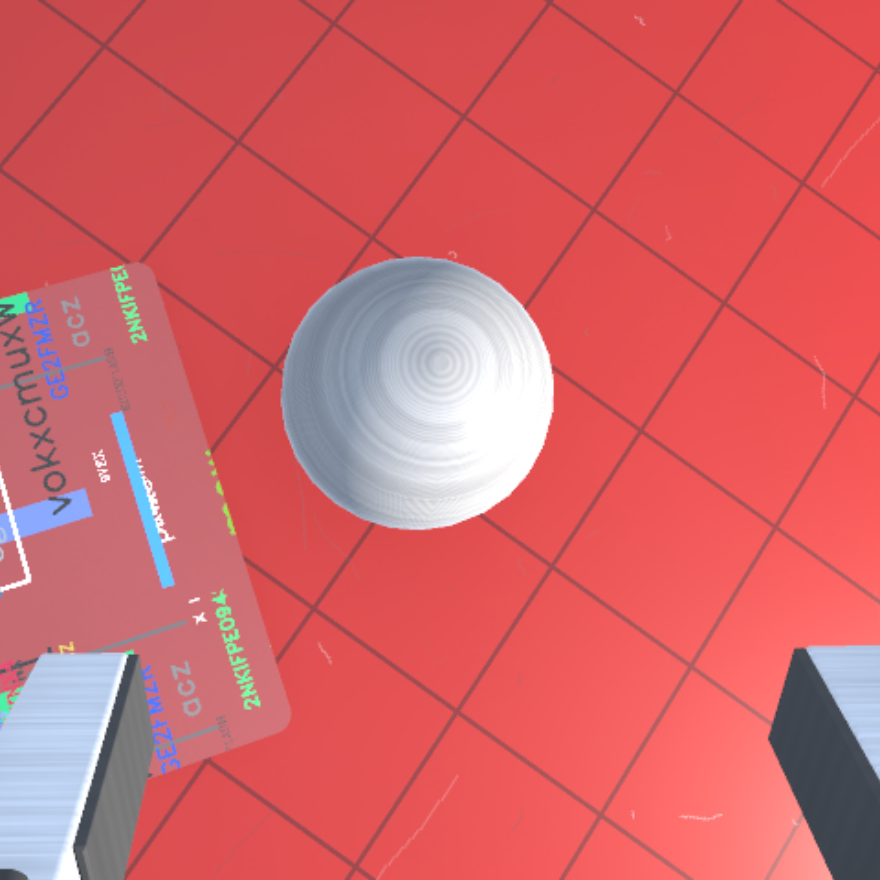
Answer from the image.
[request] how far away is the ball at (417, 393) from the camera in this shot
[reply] 133 millimeters.
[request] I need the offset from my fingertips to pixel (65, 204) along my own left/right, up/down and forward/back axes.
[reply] Left 64 millimeters / up 22 millimeters / forward 99 millimeters.
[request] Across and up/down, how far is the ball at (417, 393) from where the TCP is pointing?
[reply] Left 3 millimeters / up 13 millimeters.
